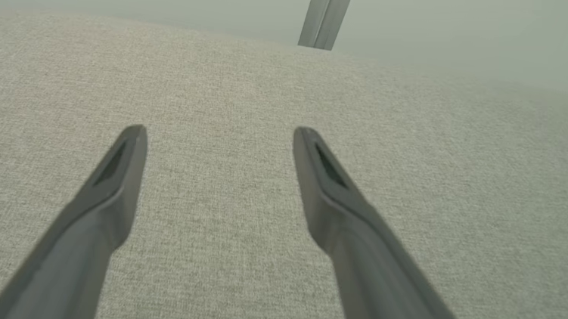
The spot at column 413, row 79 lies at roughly 45 cm from the camera.
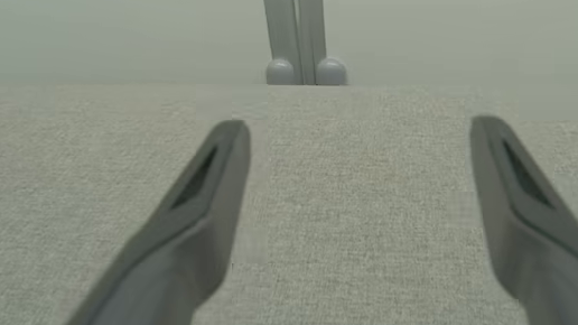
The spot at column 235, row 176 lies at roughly 10 cm from the camera.
